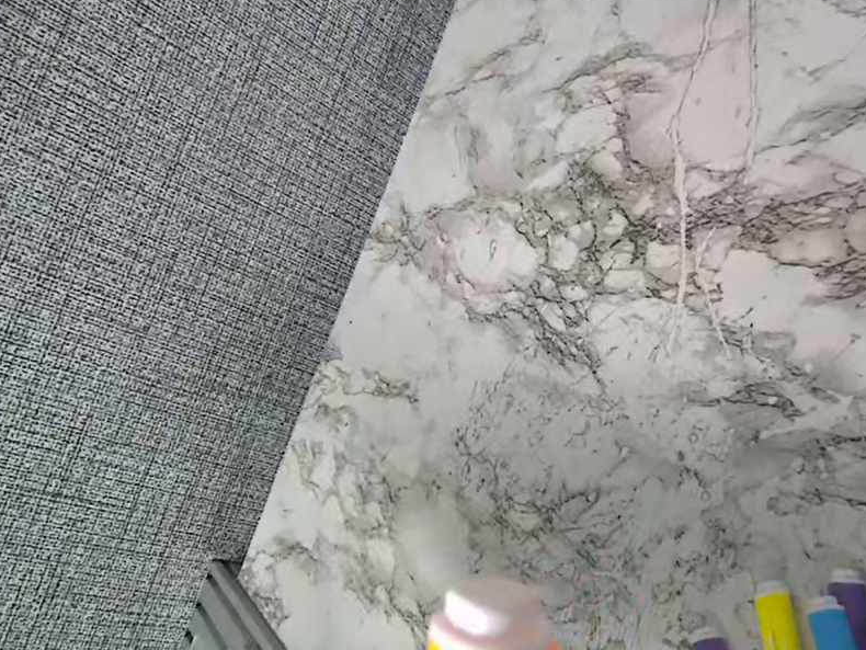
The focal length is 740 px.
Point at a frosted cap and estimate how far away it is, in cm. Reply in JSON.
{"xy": [489, 627], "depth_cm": 8.2}
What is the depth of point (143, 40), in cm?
67.0
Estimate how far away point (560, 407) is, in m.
0.49
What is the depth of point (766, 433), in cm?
37.7
